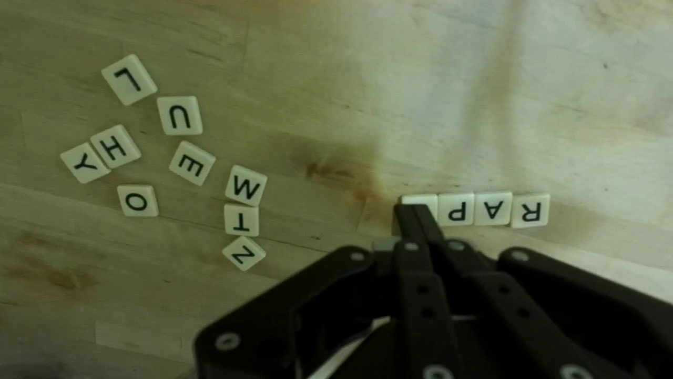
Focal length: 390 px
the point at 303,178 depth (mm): 198
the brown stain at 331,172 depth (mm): 196
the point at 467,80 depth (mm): 172
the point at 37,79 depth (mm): 182
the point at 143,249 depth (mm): 224
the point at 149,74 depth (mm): 179
